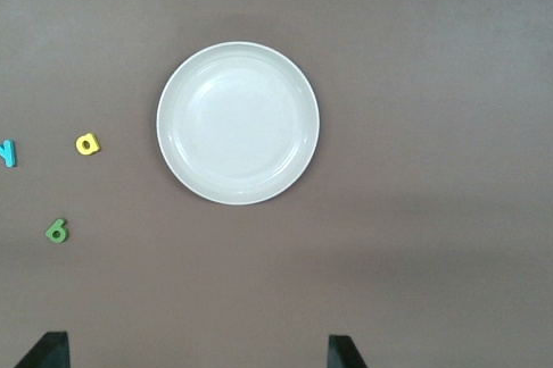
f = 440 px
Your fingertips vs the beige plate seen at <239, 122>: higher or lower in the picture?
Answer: lower
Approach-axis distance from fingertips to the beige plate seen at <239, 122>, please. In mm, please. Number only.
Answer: 406
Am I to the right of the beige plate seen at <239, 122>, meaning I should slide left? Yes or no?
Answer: no
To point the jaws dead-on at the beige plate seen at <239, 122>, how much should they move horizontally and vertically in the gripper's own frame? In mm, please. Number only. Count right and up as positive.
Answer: [25, 92]
